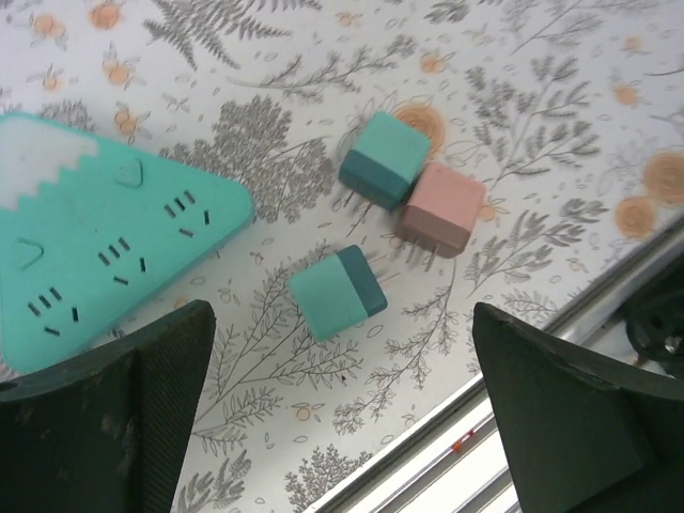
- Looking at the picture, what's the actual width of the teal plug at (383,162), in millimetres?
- 41 millimetres
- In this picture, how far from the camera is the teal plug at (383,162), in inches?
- 9.6 inches
